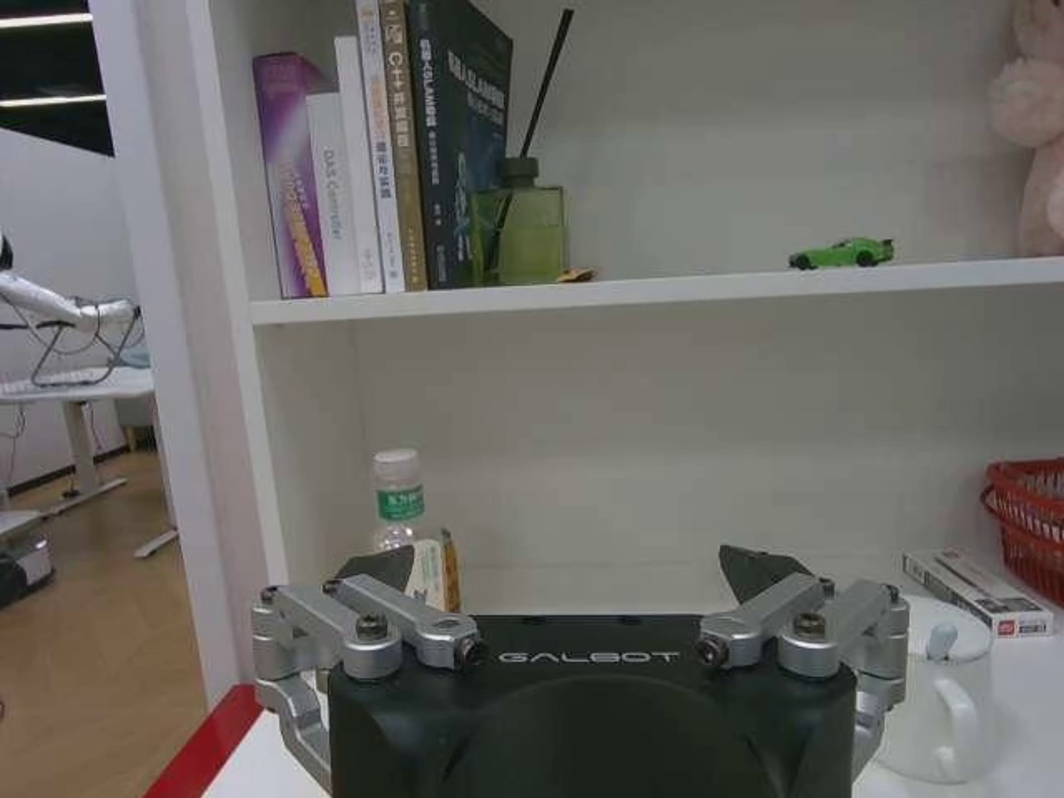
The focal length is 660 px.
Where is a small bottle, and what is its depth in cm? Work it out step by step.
Position in the image: (519, 241)
Edge pixels: (474, 221), (566, 221)
Apparent size = 566 - 474 = 92 px
Actual size ~ 8.7 cm
Depth = focal length * actual size / apparent size = 660 * 8.7 / 92 = 62.4 cm
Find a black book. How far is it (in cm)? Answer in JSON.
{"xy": [463, 57], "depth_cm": 58.5}
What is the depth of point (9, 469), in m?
3.864
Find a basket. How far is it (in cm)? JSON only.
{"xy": [1024, 494], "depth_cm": 65.8}
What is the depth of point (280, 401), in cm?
57.8
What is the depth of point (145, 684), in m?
1.925
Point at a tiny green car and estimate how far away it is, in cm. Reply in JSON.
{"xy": [862, 253], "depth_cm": 53.6}
